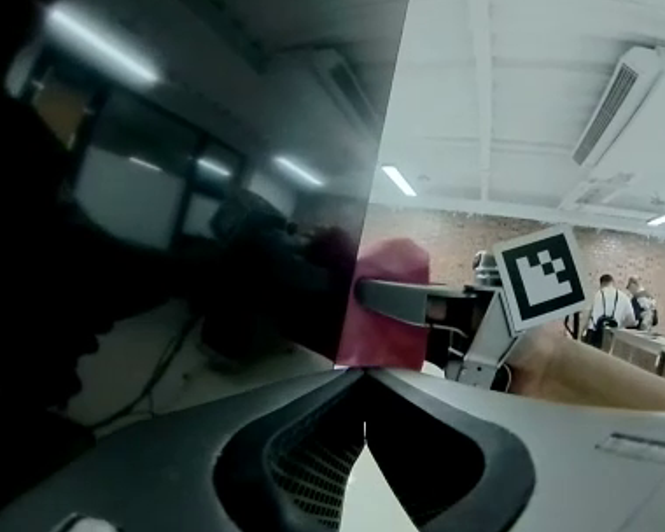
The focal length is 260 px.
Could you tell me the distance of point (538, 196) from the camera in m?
3.344

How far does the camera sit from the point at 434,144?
9.244 feet

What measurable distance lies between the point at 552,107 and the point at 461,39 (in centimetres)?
107.6

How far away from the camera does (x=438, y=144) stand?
280.1cm

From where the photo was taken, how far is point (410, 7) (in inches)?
44.80

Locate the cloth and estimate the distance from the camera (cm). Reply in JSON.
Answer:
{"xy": [398, 340], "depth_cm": 24.1}

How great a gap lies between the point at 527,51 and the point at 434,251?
3371 mm

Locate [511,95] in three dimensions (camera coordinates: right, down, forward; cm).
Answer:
(148.7, -138.3, 162.3)

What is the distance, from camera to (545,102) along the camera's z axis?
1545mm

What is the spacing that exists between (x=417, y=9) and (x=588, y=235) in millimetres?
3972

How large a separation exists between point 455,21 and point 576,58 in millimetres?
890

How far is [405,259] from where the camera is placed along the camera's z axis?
0.245 metres

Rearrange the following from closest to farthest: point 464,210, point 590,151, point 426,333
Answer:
point 426,333 < point 590,151 < point 464,210

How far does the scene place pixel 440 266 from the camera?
4.207 meters

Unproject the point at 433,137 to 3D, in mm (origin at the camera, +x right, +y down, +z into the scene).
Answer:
(1164, -1478, 2696)

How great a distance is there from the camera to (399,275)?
0.243 meters

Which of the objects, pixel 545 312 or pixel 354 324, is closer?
pixel 545 312

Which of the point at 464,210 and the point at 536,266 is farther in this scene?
the point at 464,210

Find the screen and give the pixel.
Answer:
(139, 125)
